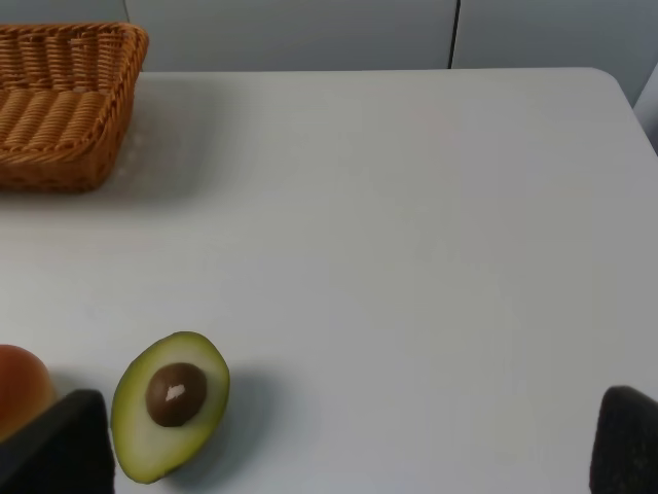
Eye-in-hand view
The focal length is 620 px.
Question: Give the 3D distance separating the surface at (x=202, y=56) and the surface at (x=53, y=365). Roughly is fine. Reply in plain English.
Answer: Best guess: 45 cm.

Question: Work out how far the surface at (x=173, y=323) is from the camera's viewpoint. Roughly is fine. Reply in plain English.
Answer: 45 cm.

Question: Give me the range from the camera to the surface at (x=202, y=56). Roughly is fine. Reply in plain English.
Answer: The surface at (x=202, y=56) sits about 76 cm away.

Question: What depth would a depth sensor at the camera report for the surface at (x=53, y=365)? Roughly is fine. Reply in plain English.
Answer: Somewhere near 43 cm.

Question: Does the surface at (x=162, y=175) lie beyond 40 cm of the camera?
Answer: yep

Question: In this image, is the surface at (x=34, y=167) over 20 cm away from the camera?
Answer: yep

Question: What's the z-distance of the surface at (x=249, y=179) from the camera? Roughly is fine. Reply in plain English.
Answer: The surface at (x=249, y=179) sits about 55 cm away.

